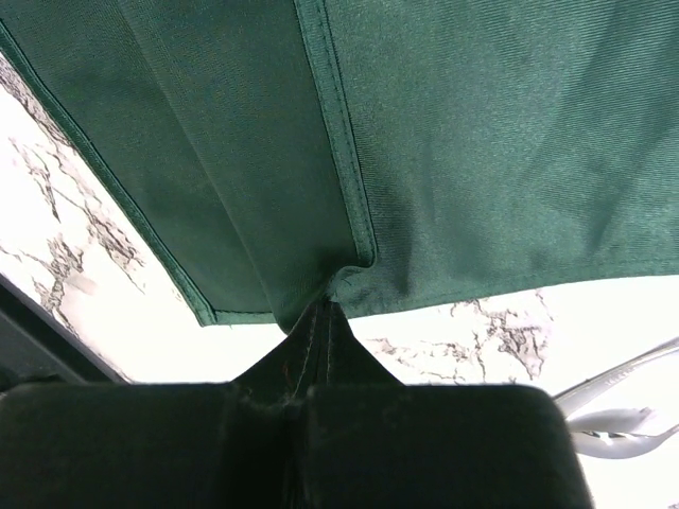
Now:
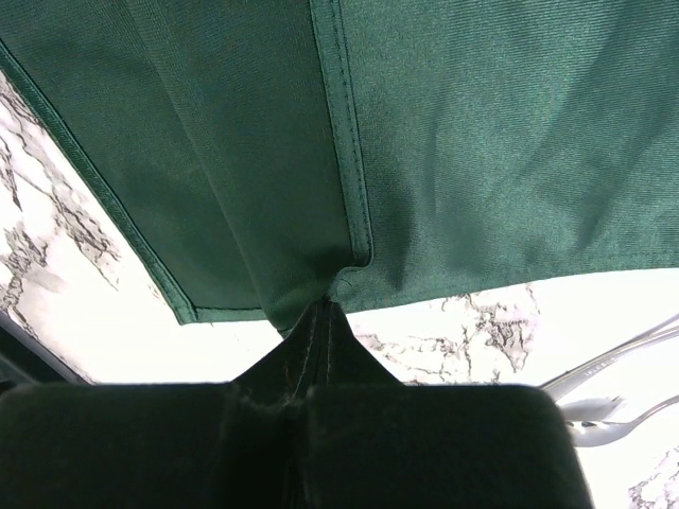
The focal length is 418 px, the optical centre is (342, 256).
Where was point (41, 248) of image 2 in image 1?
[78, 256]
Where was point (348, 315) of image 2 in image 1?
[358, 319]
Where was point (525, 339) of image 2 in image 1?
[539, 346]
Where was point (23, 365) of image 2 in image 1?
[68, 361]
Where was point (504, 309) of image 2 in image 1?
[515, 315]
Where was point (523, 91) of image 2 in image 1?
[516, 100]
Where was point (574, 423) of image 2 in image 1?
[600, 434]
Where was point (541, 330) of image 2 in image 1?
[555, 337]
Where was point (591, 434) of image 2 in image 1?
[619, 446]
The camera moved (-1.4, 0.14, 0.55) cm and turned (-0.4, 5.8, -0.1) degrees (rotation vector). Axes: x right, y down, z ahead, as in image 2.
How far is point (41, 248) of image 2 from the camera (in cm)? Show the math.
Match in image 1: (78, 256)
Lens distortion: small
Without the rotation = (78, 256) rotated by (0.4, -5.8, 0.1) degrees = (15, 252)
Parallax in x = 15 - 41 = -26 px
Pixels from centre = 15 - 342 = -327 px
Depth = (focal length * move right - pixels from centre * move ahead) / parallax = (418 * (-1.4) - (-327) * 0.55) / (-26) = (-585.2 - (-179.85)) / (-26) = -405.35 / (-26) = 15.6 cm
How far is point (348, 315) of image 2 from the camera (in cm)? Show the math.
Match in image 1: (358, 319)
Lens distortion: small
Without the rotation = (358, 319) rotated by (0.4, -5.8, 0.1) degrees = (316, 316)
Parallax in x = 316 - 348 = -32 px
Pixels from centre = 316 - 342 = -26 px
Depth = (focal length * move right - pixels from centre * move ahead) / parallax = (418 * (-1.4) - (-26) * 0.55) / (-32) = (-585.2 - (-14.3)) / (-32) = -570.9 / (-32) = 17.8 cm
